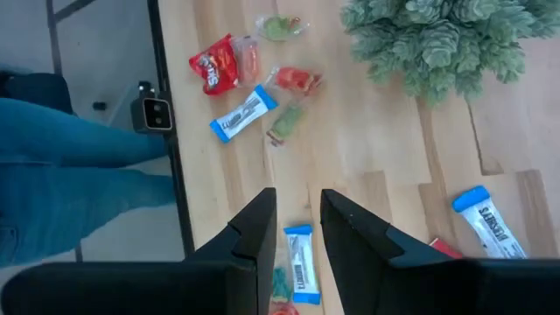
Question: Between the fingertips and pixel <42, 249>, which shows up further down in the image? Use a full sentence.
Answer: Pixel <42, 249> is further down in the image.

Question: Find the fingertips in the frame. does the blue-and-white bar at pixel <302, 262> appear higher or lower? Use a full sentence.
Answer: The blue-and-white bar at pixel <302, 262> is lower in the frame.

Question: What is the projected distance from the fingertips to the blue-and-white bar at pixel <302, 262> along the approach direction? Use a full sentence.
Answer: Measured along the approach axis, the fingertips are short of the blue-and-white bar at pixel <302, 262> by 7.0in.

